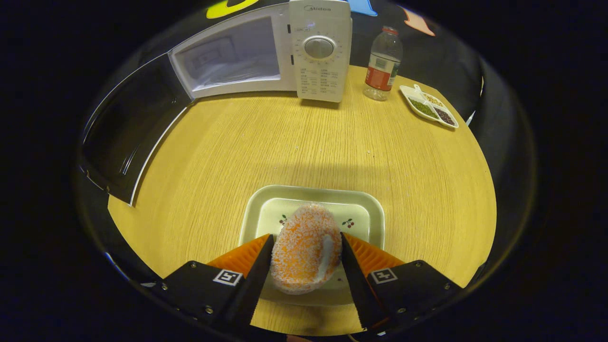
Q1. Going by depth from the camera, is the surface at (x=339, y=187) the nearer one relative to the surface at (x=289, y=234)?
A1. no

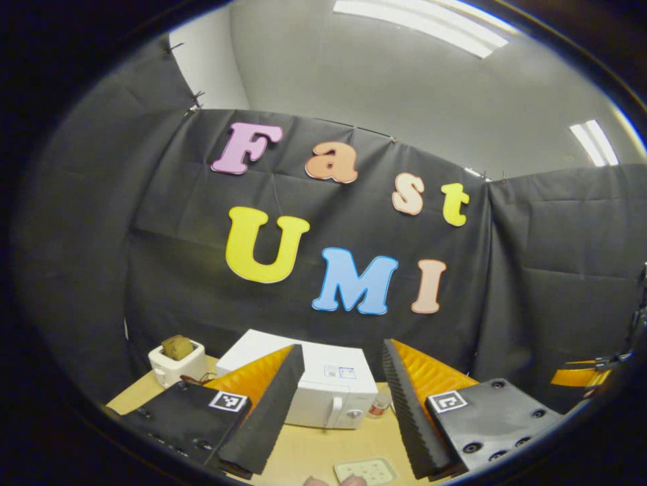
Q2. Going by depth from the camera, is the surface at (x=330, y=196) the nearer one relative to the surface at (x=452, y=148)?
A2. yes

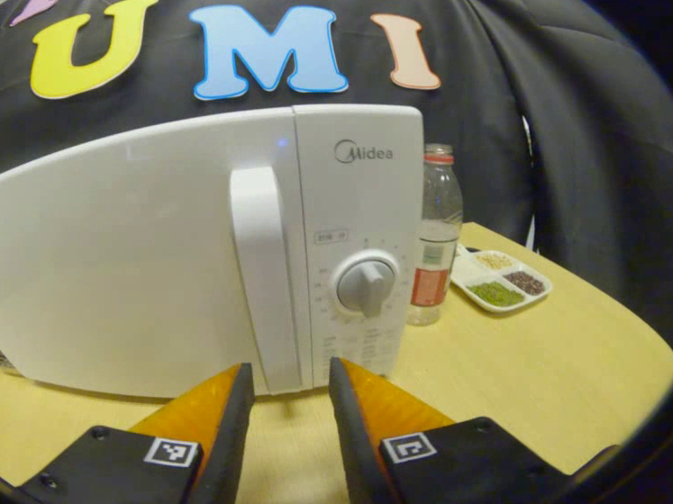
Q3. Going by depth from the camera, is the surface at (x=414, y=102) the nearer one relative to the surface at (x=233, y=115)?
A3. no

